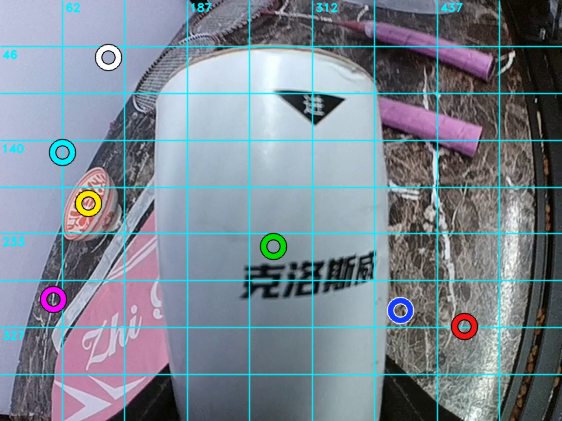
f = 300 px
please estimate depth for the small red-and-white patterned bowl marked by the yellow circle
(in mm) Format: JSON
{"estimate_mm": 417}
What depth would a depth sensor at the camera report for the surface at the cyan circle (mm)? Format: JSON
{"estimate_mm": 510}
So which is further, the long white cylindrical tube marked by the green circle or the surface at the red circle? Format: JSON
{"estimate": "surface at the red circle"}
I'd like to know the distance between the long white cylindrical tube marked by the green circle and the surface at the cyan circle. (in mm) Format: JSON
{"estimate_mm": 641}
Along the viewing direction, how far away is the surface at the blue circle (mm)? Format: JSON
{"estimate_mm": 211}
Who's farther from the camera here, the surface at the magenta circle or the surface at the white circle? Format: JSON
{"estimate": "surface at the white circle"}
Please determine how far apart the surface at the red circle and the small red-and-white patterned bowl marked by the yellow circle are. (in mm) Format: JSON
{"estimate_mm": 506}
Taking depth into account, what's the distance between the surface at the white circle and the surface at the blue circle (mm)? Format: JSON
{"estimate_mm": 719}
